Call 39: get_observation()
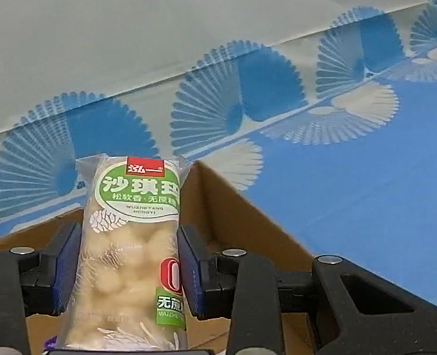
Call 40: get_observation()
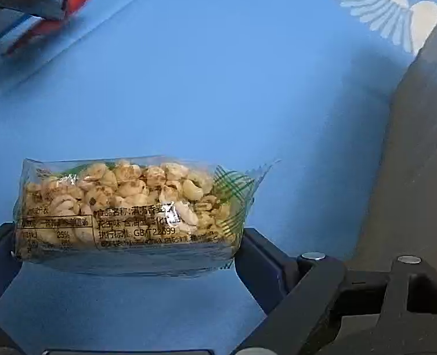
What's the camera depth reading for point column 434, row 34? 0.303 metres
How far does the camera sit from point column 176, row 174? 0.128 metres
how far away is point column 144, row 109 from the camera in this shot 0.293 metres
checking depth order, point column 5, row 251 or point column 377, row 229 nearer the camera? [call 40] point column 5, row 251
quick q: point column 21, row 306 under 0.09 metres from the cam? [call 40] no
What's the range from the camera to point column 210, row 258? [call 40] 0.124 metres
